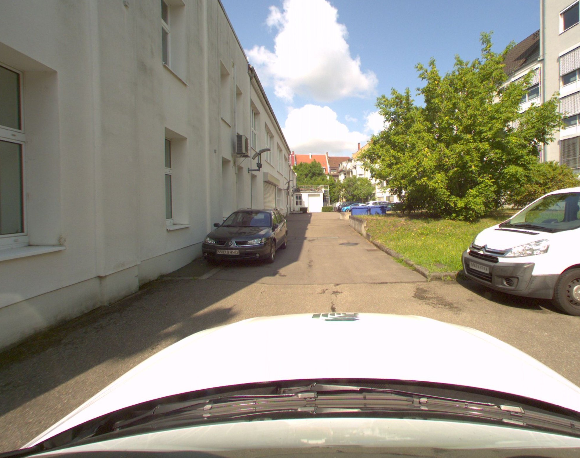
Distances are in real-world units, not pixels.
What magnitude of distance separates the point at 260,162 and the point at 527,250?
16.0 metres

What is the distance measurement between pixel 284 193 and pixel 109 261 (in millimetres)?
28330

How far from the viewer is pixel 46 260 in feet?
13.1

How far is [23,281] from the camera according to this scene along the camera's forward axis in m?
3.71

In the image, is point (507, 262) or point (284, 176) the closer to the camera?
point (507, 262)

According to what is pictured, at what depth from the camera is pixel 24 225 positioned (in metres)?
3.68

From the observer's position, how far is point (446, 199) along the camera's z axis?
11.9 metres

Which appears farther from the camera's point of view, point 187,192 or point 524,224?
point 187,192

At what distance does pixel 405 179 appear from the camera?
14.0 m

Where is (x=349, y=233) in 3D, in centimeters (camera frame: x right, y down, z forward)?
(344, 22, 1566)

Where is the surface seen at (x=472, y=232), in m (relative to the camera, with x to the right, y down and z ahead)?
(3.62, 0.08, 5.19)

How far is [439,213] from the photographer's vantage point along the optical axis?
1373 cm

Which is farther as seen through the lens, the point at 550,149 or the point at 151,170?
the point at 550,149

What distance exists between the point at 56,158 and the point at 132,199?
3.77 feet

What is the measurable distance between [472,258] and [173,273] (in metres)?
6.37

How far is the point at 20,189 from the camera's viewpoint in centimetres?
360

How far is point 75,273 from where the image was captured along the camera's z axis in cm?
442

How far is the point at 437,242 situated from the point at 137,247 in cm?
846

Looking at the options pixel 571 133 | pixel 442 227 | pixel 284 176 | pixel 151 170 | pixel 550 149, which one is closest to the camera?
pixel 151 170

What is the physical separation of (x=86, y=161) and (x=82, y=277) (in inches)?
69.9

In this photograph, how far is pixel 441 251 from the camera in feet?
25.2

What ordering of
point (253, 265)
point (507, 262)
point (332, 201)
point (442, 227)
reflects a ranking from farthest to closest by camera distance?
1. point (332, 201)
2. point (442, 227)
3. point (253, 265)
4. point (507, 262)

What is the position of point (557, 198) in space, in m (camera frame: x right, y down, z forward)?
(4.81, -0.51, 4.44)
